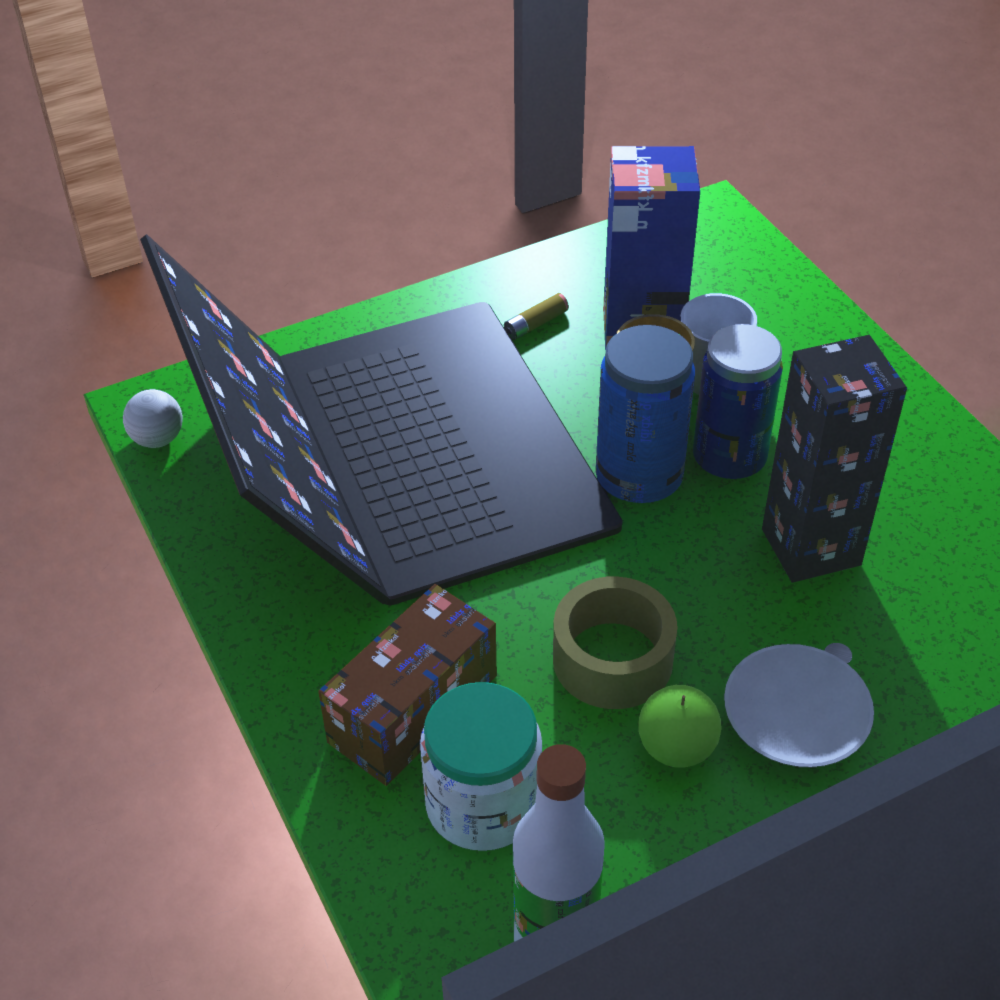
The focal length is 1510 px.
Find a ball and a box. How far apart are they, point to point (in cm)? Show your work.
Ball: at (152, 418), depth ≈ 139.5 cm
Box: at (649, 233), depth ≈ 140.1 cm
Gap across the image ≈ 49.1 cm
Depth gap = 140.1 − 139.5 = 0.6 cm
Distance = √(gap across the image² + depth gap²) = √(49.1² + 0.6²) = 49.1 cm
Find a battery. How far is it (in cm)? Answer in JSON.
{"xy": [536, 316], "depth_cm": 152.8}
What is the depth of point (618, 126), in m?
3.129
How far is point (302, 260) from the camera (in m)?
2.843
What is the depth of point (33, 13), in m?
2.422
